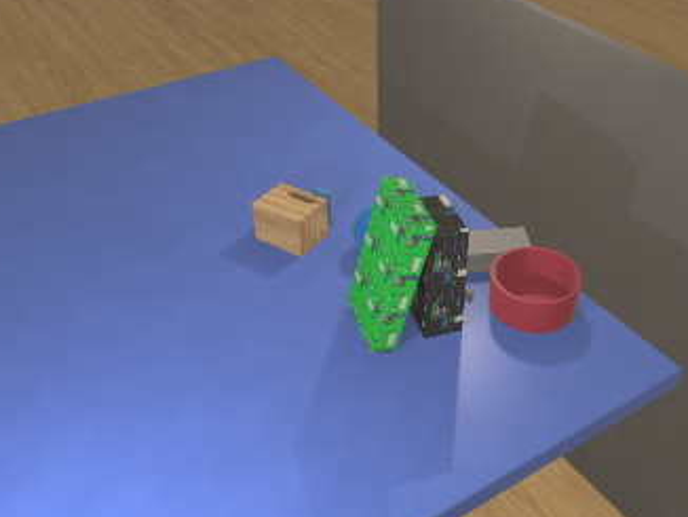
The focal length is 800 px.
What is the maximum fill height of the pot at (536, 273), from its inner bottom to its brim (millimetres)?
46
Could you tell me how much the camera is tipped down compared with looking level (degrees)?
38
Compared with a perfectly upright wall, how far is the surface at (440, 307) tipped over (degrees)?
0
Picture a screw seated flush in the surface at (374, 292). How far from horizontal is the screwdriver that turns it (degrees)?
15
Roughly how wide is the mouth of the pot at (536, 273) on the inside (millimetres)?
103
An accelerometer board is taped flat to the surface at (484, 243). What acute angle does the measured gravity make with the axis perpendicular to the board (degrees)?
2
